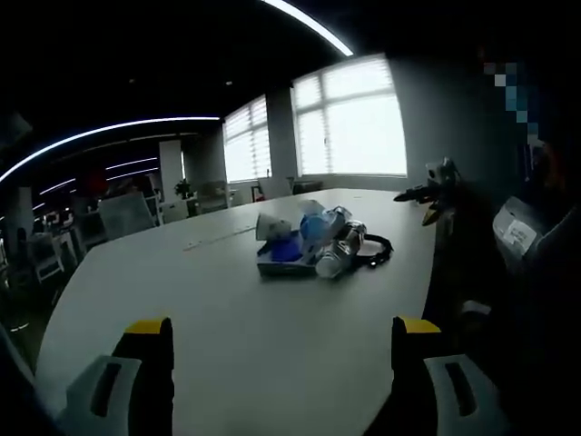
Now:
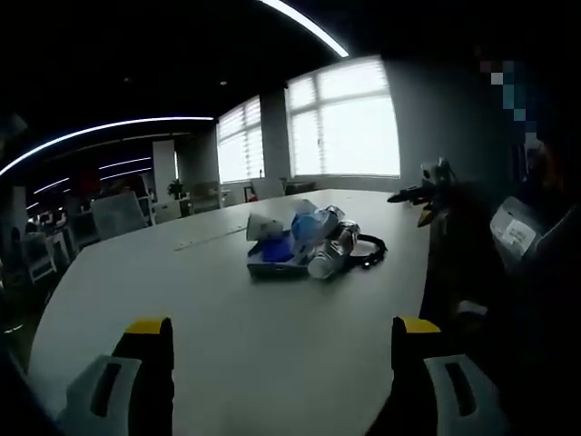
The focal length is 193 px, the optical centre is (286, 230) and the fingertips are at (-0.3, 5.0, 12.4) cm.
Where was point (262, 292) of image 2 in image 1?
[270, 291]
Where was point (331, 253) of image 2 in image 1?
[338, 253]
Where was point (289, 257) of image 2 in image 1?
[297, 257]
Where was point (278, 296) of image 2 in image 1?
[286, 295]
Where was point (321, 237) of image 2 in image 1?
[329, 237]
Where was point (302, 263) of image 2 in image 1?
[310, 263]
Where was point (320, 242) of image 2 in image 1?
[327, 242]
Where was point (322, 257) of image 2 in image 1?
[330, 257]
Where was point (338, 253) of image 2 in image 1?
[345, 253]
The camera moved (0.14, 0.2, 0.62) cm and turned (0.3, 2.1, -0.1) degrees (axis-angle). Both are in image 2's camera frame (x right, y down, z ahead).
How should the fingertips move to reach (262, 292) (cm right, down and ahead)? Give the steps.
Match in image 1: (270, 291)
Lens distortion: small
With the camera's turn undone = (270, 291) rotated by (-0.3, -2.1, 0.1) degrees = (263, 292)
Parallax in x = 263 - 262 = 1 px, too small to triangulate
Estimated depth ≈ 29.6 cm
Right of the camera ≈ -3.8 cm
Down from the camera ≈ 9.8 cm
Offset = (right, down, depth) - fingertips = (-3.8, 9.8, 29.6) - (-0.3, 5.0, 12.4) = (-3.5, 4.8, 17.2) cm
Would closing now pinch that exact spot? no
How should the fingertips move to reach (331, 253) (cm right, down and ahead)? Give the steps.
Match in image 1: (338, 253)
Lens distortion: small
With the camera's turn undone = (338, 253) rotated by (-0.3, -2.1, 0.1) degrees = (330, 254)
Parallax in x = 330 - 331 = -1 px, too small to triangulate
Estimated depth ≈ 32.3 cm
Right of the camera ≈ 7.7 cm
Down from the camera ≈ 3.9 cm
Offset = (right, down, depth) - fingertips = (7.7, 3.9, 32.3) - (-0.3, 5.0, 12.4) = (8.0, -1.1, 19.9) cm
Would closing now pinch that exact spot? no
